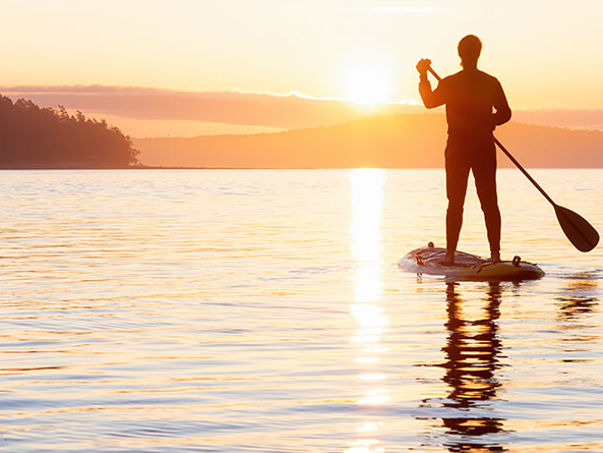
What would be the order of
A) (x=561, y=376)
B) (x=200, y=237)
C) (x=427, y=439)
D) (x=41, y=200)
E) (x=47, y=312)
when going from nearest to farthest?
(x=427, y=439) → (x=561, y=376) → (x=47, y=312) → (x=200, y=237) → (x=41, y=200)

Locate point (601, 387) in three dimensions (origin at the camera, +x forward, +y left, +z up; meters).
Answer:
(10.80, -2.48, -1.33)

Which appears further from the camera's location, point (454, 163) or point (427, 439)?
point (454, 163)

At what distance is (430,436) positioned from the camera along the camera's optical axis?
8.73m

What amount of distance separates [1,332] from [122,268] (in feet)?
29.0

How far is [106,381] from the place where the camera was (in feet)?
36.0

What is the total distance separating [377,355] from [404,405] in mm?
2668

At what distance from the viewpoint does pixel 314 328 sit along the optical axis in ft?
48.0

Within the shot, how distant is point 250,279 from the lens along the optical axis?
68.5 ft

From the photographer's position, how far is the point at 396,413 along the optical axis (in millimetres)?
9535

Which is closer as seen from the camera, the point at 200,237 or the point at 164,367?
the point at 164,367

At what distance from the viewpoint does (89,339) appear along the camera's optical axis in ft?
44.7

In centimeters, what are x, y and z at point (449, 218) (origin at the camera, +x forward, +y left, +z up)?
(2082, -240, 14)

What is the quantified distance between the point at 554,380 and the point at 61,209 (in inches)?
1752

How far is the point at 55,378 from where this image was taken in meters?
11.1

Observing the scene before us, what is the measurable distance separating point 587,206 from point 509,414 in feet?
163

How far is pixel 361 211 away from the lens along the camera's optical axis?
54.0m

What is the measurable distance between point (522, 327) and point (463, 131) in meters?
6.08

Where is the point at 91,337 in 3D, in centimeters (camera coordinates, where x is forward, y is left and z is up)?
(1379, 230, -121)

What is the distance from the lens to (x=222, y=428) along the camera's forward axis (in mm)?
9043

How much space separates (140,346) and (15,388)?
266cm

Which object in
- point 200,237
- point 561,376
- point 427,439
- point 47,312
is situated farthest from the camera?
point 200,237

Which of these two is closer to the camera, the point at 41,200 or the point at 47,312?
the point at 47,312
